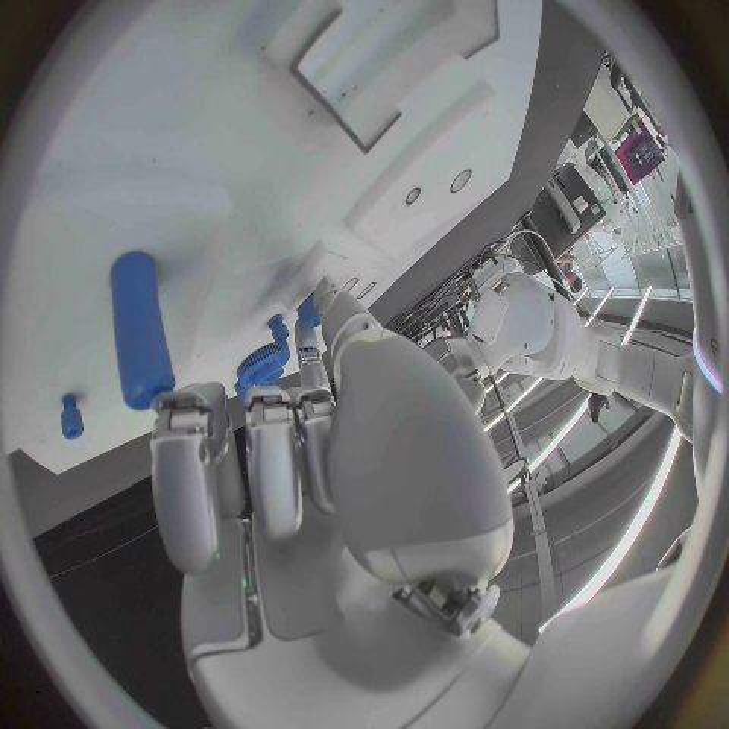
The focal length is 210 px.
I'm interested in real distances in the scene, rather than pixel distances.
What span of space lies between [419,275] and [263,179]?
30.8 centimetres

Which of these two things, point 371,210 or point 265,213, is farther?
point 371,210

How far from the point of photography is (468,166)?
4.46 inches

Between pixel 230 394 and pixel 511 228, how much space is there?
70.8 centimetres

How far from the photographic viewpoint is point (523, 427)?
3.348 meters

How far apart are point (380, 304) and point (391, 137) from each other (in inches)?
10.25

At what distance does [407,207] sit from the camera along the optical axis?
4.96 inches

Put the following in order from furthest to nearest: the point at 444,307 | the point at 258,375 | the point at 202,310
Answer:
1. the point at 444,307
2. the point at 258,375
3. the point at 202,310

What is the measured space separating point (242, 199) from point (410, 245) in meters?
0.160

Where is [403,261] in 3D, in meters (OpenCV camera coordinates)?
(0.051, -0.093, 0.218)

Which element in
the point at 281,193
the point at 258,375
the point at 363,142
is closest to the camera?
the point at 363,142

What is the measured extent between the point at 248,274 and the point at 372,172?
3.33 inches

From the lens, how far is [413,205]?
128 millimetres

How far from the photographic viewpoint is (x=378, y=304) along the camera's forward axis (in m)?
0.331

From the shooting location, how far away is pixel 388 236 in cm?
14.5

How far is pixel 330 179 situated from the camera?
3.38 inches

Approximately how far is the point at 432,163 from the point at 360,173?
1.83 inches

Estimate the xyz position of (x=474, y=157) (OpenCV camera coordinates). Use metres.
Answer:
(0.086, -0.122, 0.107)

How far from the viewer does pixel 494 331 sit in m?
0.197

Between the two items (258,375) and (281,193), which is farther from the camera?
(258,375)

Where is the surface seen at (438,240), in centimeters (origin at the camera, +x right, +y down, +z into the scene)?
(10.0, -12.4, 22.7)

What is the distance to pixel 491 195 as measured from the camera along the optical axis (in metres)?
0.198

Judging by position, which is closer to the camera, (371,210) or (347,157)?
(347,157)
